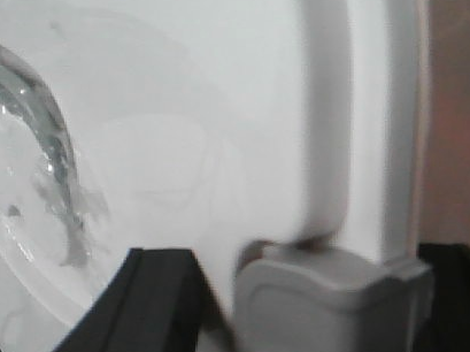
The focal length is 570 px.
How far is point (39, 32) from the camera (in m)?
0.13
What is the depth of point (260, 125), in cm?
8.8
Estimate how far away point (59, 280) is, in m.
0.18
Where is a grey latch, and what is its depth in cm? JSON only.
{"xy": [329, 320], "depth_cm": 7.8}
